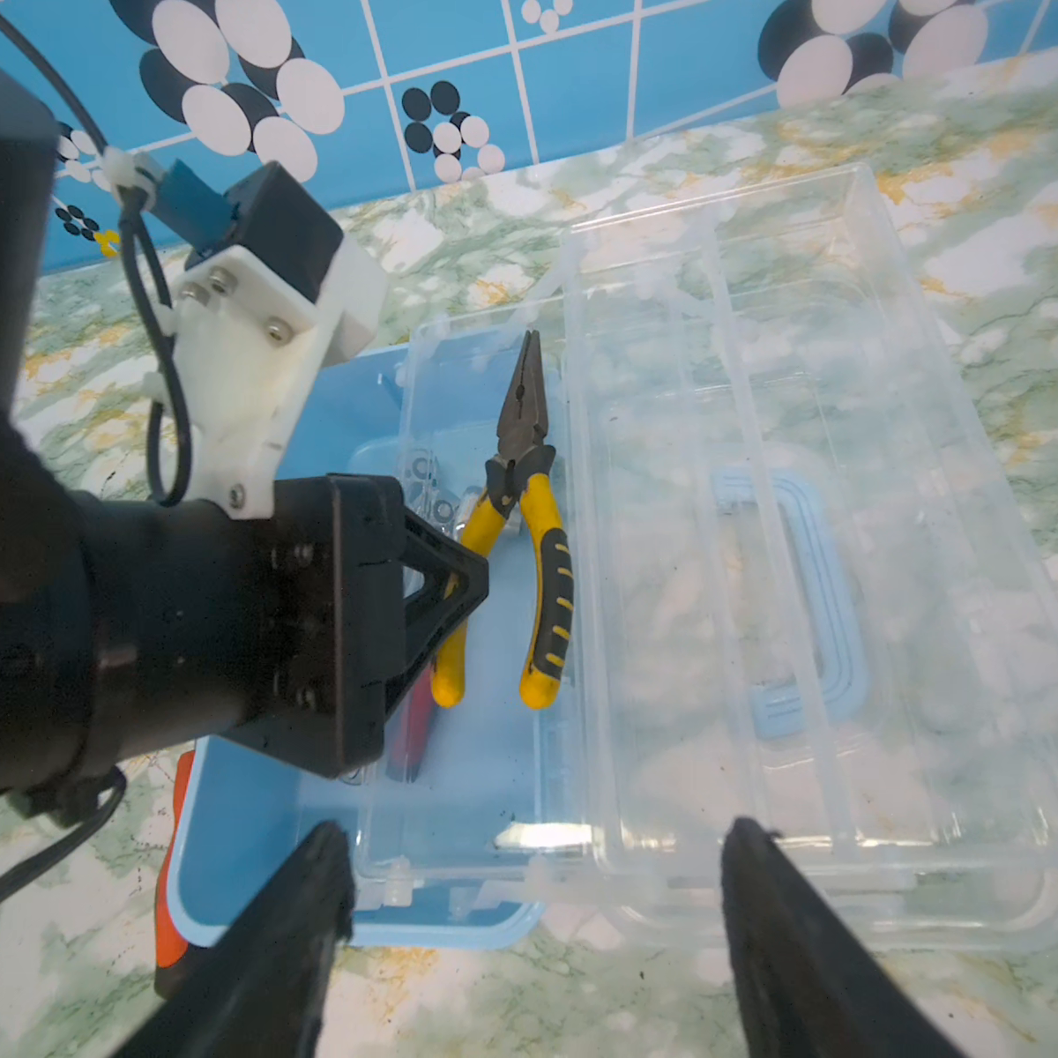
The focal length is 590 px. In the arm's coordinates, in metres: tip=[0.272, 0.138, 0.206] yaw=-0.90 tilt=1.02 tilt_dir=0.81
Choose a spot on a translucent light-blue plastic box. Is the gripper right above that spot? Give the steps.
Translucent light-blue plastic box: pixel (234, 844)
Spot straight below the gripper: (626, 875)
Offset right in the image ≈ -0.166 m
Offset up in the image ≈ 0.012 m
Image right, in the arm's axes = (cos(yaw), sin(yaw)) = (cos(-0.90), sin(-0.90)) = (0.622, -0.783)
Image up, in the arm's axes = (-sin(yaw), cos(yaw)) = (0.783, 0.622)
Move = offset right * image right + offset up * image up = -0.166 * (0.622, -0.783) + 0.012 * (0.783, 0.622) = (-0.094, 0.137) m
New position = tip + move = (0.272, 0.138) + (-0.094, 0.137) = (0.178, 0.275) m
Distance to move = sqrt((-0.094)^2 + 0.137^2) = 0.166 m
Lined up (within 0.02 m)? 0.166 >= 0.02, so no
